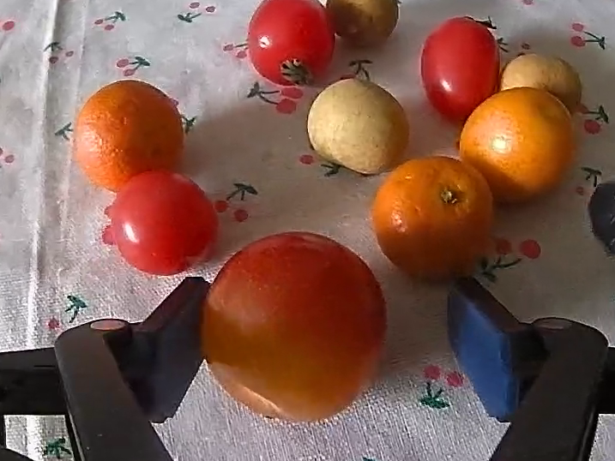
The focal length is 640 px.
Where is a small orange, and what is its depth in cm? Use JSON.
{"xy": [433, 210], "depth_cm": 15.8}
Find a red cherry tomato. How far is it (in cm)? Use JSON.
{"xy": [291, 39], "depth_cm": 19.8}
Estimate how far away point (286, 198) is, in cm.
18.6
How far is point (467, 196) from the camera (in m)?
0.160
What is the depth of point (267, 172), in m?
0.192
